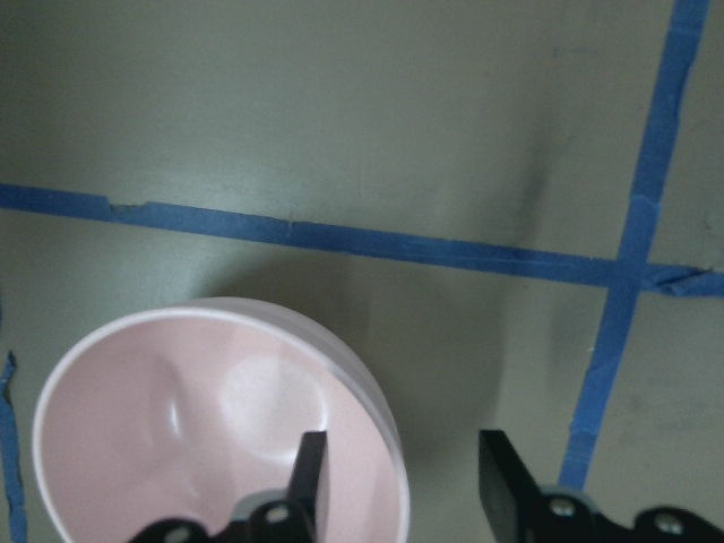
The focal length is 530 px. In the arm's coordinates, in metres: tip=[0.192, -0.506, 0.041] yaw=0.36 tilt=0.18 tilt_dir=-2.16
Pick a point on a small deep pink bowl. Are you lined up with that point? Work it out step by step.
Small deep pink bowl: at (177, 412)
Going straight down, the gripper lands at: (403, 462)
Offset right in the picture ≈ -0.090 m
Offset up in the picture ≈ -0.003 m
Picture right, in the arm's axes = (cos(yaw), sin(yaw)) = (cos(0.36), sin(0.36)) = (0.936, 0.352)
Picture up, in the arm's axes = (-sin(yaw), cos(yaw)) = (-0.352, 0.936)
Move = offset right * picture right + offset up * picture up = -0.090 * (0.936, 0.352) + (-0.003) * (-0.352, 0.936) = (-0.083, -0.034) m
Target = tip + move = (0.192, -0.506) + (-0.083, -0.034) = (0.109, -0.540) m
Distance to move = sqrt((-0.083)^2 + (-0.034)^2) = 0.090 m
Lined up (within 0.02 m)? 0.090 >= 0.02, so no
